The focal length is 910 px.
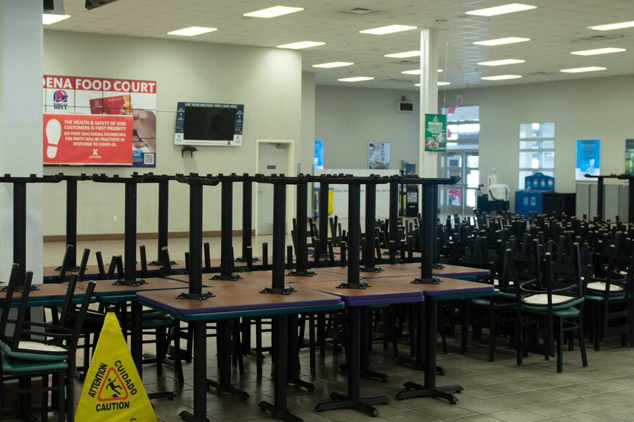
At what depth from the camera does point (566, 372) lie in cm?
762

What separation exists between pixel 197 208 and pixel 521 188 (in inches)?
884

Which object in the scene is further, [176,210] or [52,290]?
[176,210]

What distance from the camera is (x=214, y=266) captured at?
32.7 feet

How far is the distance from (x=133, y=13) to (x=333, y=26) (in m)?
3.59

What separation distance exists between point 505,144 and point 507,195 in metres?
1.94

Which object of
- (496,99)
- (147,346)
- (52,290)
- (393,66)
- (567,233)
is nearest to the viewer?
(52,290)

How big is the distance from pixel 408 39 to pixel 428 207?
37.4 feet

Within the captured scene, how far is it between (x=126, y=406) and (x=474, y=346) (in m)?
4.26

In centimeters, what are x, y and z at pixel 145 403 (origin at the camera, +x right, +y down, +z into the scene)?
(-105, 117, 547)

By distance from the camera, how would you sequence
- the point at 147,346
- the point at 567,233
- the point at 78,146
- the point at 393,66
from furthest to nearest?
the point at 393,66, the point at 78,146, the point at 567,233, the point at 147,346

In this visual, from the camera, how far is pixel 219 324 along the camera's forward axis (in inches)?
238

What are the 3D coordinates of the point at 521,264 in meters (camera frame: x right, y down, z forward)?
(1.79, 0.47, 8.12)

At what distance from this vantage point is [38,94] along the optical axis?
6.42 meters

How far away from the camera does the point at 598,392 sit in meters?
6.90

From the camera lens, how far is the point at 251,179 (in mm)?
6745

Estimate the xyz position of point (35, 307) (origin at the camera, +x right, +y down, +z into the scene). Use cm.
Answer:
(-185, 63, 582)

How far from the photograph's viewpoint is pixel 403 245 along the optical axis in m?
9.82

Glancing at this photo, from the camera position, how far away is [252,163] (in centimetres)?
1855

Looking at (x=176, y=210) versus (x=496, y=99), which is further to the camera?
(x=496, y=99)

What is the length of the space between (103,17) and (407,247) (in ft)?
25.2

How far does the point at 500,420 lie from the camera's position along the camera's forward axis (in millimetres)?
5968

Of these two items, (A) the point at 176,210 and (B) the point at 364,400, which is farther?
(A) the point at 176,210
